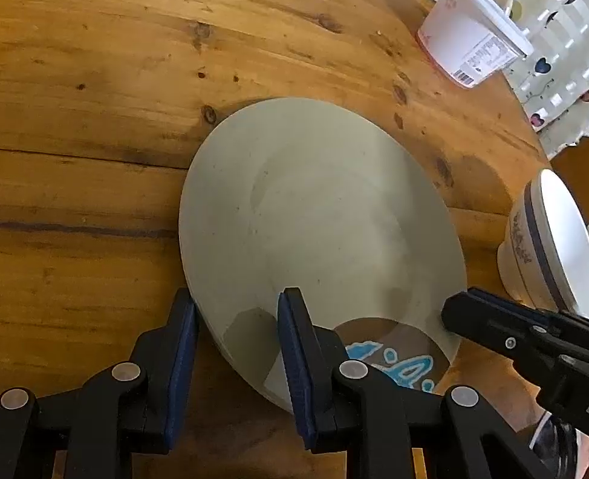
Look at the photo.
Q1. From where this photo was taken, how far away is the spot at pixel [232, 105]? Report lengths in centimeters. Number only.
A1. 17.5

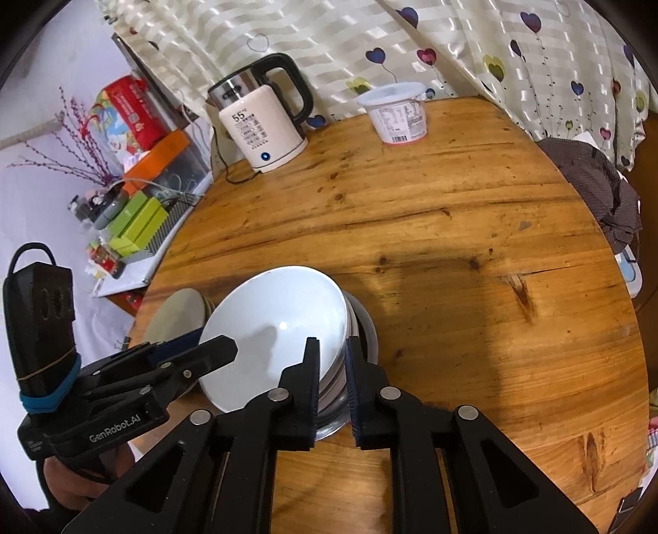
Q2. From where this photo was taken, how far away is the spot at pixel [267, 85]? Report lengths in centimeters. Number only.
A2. 39.5

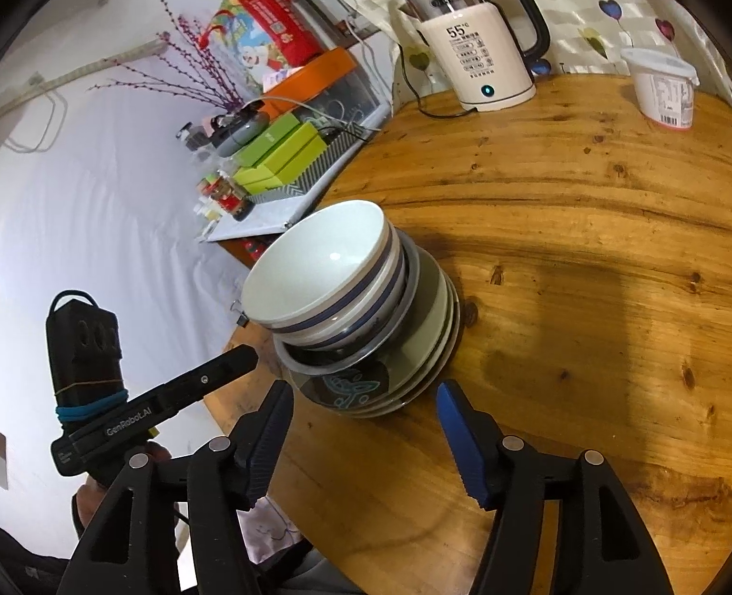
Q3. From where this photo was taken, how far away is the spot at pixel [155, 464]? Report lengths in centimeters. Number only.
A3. 6.1

